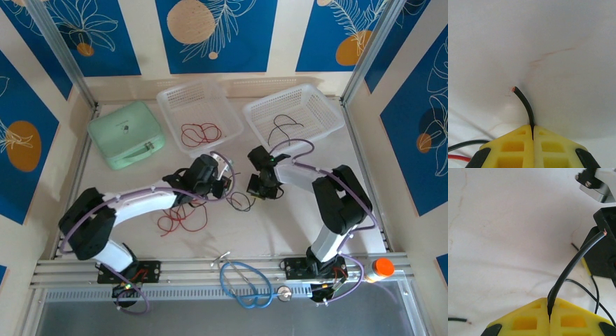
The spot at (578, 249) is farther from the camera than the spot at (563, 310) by 152 millimeters.
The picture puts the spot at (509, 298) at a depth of 191 millimeters.
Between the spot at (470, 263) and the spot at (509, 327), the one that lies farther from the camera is the spot at (470, 263).
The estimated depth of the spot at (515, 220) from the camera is 225 millimeters.
